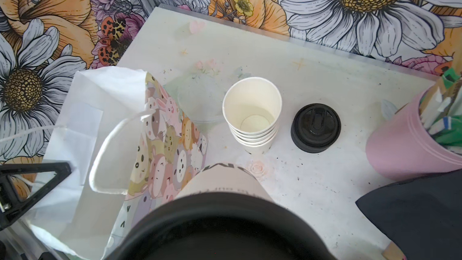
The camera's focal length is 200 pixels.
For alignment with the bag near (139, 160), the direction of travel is left.
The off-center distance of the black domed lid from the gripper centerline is eighteen centimetres right.
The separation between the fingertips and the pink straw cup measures thirty-five centimetres.
